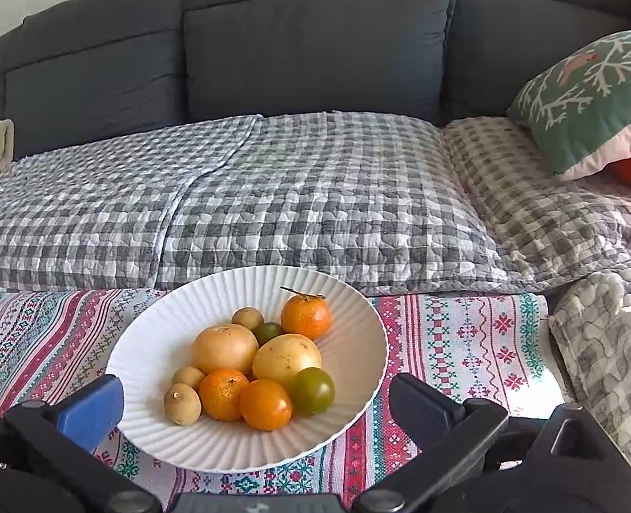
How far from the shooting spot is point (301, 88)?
2.657 ft

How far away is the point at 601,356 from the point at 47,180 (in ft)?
2.95

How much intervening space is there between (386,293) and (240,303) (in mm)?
131

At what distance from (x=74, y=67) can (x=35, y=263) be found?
708 millimetres

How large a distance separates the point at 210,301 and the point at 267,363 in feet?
0.36

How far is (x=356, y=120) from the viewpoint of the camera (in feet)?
2.46

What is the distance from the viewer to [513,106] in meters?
0.68

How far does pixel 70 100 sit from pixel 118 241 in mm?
701

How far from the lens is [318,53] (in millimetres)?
779

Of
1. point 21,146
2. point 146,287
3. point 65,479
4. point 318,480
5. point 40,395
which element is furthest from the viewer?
point 21,146

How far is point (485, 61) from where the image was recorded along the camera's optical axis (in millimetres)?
727

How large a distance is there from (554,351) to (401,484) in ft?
1.04

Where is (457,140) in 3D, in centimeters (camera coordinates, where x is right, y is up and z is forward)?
(25.9, 20.7, 71.9)

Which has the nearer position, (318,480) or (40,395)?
(318,480)

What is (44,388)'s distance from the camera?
31.7cm

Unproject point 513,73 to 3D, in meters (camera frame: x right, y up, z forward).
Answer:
(0.395, 0.354, 0.713)

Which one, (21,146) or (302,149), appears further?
(21,146)

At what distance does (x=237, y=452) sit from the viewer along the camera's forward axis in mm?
238

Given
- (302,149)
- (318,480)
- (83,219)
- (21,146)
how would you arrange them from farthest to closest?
(21,146)
(302,149)
(83,219)
(318,480)

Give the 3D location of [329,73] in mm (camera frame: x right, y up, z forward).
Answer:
(37, 361, 789)

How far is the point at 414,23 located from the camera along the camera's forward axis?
72.8 cm

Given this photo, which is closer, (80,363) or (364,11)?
(80,363)

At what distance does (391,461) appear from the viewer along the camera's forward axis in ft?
0.80
